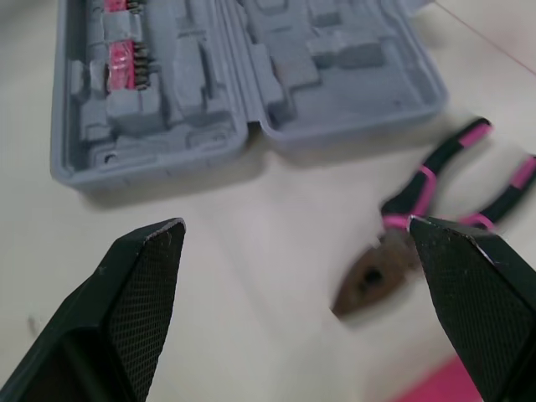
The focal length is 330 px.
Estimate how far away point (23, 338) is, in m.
0.168
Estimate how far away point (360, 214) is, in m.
0.200
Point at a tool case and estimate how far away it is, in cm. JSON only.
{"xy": [162, 81], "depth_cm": 22.9}
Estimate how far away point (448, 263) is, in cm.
8.1
